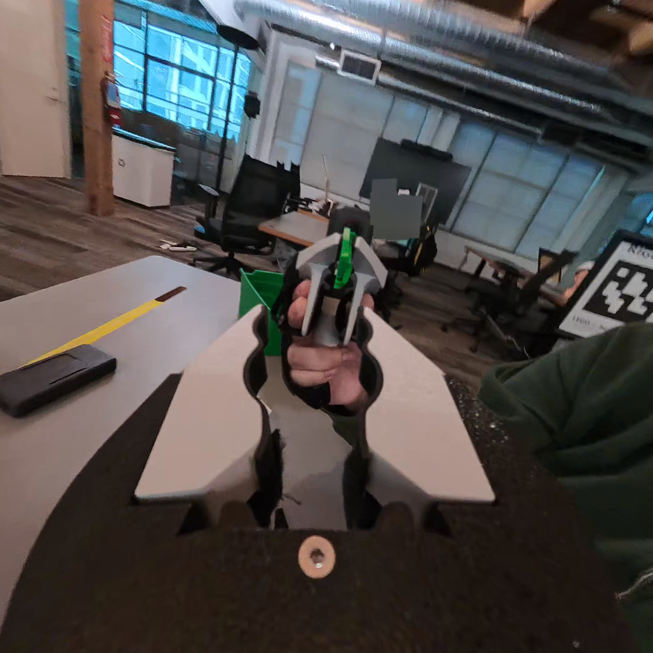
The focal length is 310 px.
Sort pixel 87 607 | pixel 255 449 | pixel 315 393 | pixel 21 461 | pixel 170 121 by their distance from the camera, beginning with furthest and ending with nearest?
pixel 170 121 → pixel 21 461 → pixel 315 393 → pixel 255 449 → pixel 87 607

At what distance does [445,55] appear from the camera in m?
4.427

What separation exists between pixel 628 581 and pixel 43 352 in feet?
2.225

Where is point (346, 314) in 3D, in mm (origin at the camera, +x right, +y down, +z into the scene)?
(14, -8, 232)

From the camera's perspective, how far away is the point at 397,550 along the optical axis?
0.162 feet

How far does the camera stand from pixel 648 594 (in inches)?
8.69

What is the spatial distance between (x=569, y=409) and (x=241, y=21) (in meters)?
6.516

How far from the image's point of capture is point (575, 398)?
327 mm

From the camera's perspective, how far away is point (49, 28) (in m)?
3.511

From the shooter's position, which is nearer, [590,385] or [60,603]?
[60,603]

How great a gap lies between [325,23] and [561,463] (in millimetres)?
5881

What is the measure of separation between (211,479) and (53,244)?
3098 millimetres

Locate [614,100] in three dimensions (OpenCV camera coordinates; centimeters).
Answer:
(350.3, -274.0, 411.1)

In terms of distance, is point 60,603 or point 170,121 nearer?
point 60,603

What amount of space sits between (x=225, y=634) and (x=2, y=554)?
33.7 cm

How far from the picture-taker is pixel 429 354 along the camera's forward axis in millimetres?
2684

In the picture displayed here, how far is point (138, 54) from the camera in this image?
4657mm

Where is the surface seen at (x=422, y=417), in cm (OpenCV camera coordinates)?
(2.4, 2.4, 8.0)

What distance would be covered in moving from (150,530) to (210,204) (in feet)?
8.246

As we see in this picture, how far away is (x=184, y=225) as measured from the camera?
3.954 meters

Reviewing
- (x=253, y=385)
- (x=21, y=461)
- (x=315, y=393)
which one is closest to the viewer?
(x=253, y=385)

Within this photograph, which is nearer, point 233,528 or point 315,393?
point 233,528

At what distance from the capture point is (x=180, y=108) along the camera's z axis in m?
4.941
